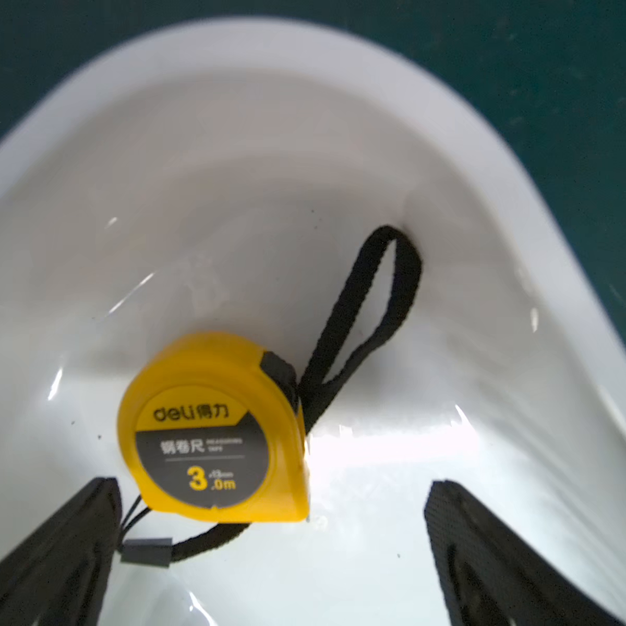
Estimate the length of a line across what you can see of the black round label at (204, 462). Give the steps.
Actual span ~ 2.4 cm
Endpoints: (198, 428), (213, 507)
Span in the image = sqrt((213 - 198)**2 + (507 - 428)**2) = 80 px
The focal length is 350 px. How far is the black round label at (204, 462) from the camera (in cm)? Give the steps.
Distance from the camera = focal length * actual span / span in the image = 350 * 2.4 / 80 = 10.5 cm
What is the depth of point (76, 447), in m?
0.136
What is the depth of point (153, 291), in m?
0.118
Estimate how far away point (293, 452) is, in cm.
10.0
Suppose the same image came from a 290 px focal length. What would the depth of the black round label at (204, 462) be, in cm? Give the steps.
Distance from the camera = focal length * actual span / span in the image = 290 * 2.4 / 80 = 8.7 cm
